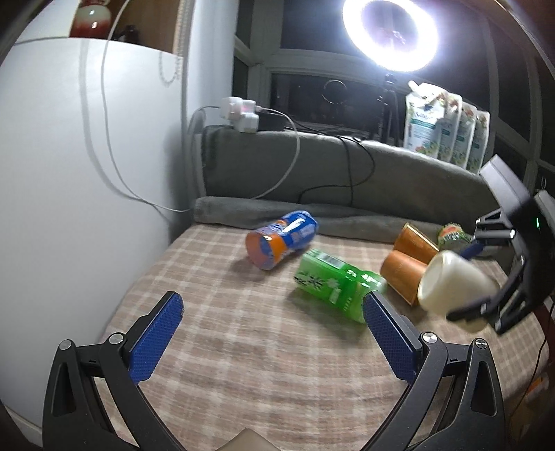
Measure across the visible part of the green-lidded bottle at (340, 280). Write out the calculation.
Physical size ~ 5.5 cm
Edge pixels: (330, 303), (348, 263)
Apparent size = sqrt((348 - 330)**2 + (303 - 263)**2) = 44 px
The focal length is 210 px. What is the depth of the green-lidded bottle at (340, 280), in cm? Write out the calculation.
Depth = focal length * physical size / apparent size = 210 * 5.5 / 44 = 26.2 cm
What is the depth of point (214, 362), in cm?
19.1
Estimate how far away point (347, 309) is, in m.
0.233
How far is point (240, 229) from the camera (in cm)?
44.0
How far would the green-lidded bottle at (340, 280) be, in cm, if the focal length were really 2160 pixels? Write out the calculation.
Depth = focal length * physical size / apparent size = 2160 * 5.5 / 44 = 270.0 cm
